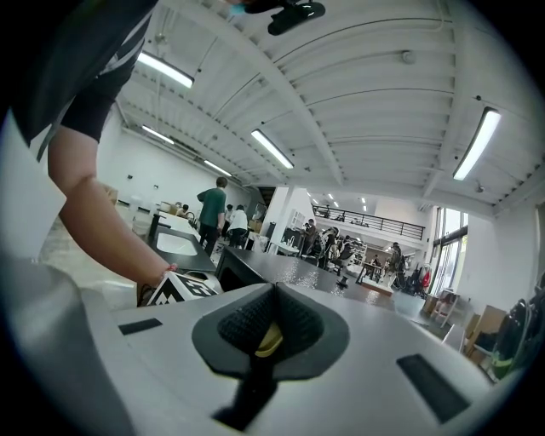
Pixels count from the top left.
between the spot at pixel [244, 165] and the spot at pixel [328, 146] which is further from camera
the spot at pixel [244, 165]
Let me know the depth of the spot at pixel [278, 123].
about 7.0 ft
Could you tell me how far apart the spot at pixel [311, 186] and the spot at pixel [328, 146] really are?
about 5.5 ft
is the spot at pixel [338, 152] behind the spot at pixel [311, 186] depth-wise
nope
please estimate depth for the spot at pixel [161, 161]
about 12.8 ft
How far into the scene is the spot at pixel [273, 126], counting from the camera?
about 7.4 ft
